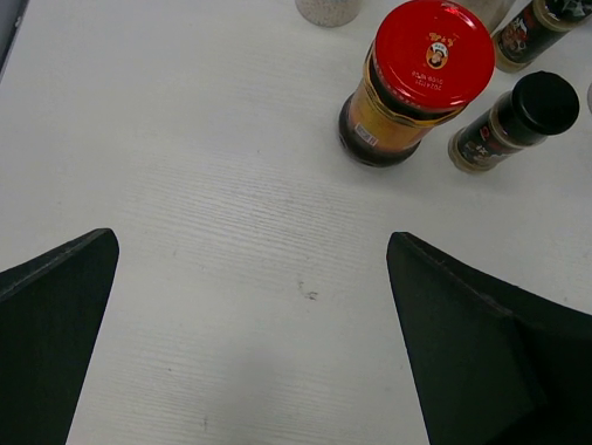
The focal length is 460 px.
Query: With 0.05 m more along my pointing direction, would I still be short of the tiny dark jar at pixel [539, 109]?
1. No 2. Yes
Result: 2
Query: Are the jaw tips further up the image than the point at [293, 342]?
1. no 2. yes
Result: 2
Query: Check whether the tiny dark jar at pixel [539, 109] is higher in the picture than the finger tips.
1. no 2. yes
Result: 2
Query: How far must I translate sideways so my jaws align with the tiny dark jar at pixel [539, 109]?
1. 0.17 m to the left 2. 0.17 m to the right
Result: 2
